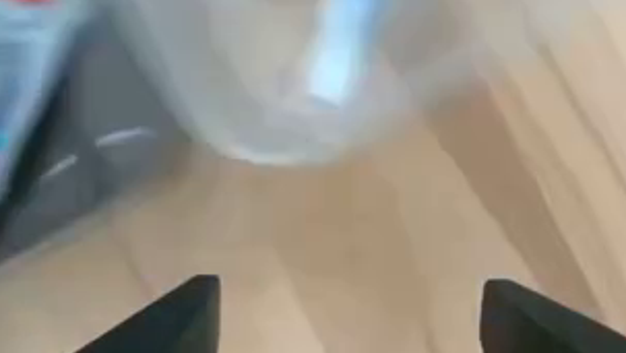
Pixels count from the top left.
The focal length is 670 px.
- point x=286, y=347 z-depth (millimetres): 250
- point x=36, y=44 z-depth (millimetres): 229
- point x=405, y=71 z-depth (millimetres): 252
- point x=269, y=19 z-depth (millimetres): 252
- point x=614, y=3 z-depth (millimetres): 251
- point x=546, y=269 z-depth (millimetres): 248
